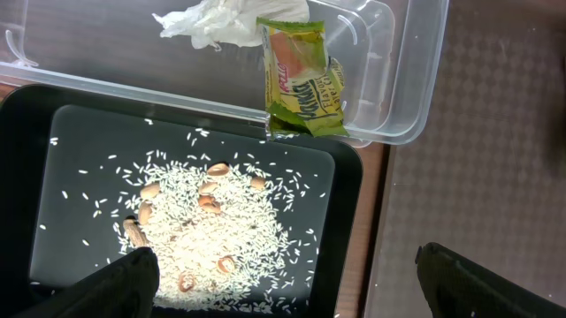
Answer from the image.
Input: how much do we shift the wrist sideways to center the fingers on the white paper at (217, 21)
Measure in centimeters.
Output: Left by 5 centimeters
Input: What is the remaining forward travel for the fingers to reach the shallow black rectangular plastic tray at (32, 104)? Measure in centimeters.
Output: 13 centimeters
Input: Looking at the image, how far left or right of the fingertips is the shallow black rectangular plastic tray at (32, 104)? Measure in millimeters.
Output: Left by 186 millimeters
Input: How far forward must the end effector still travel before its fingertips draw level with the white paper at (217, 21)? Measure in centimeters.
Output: 16 centimeters
